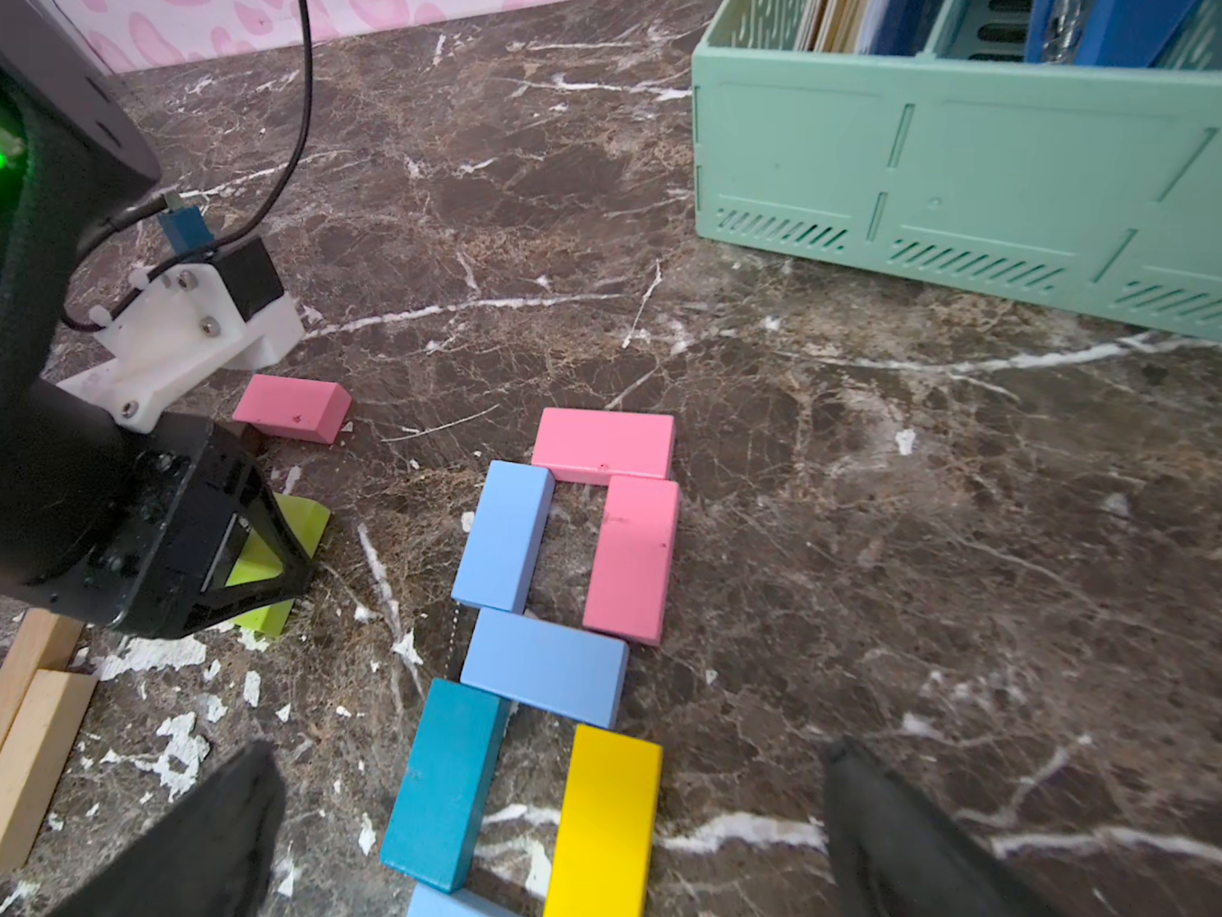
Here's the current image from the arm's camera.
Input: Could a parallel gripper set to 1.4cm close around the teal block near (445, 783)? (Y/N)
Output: N
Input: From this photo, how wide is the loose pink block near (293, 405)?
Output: around 3.2cm
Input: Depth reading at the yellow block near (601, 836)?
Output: around 18.2cm
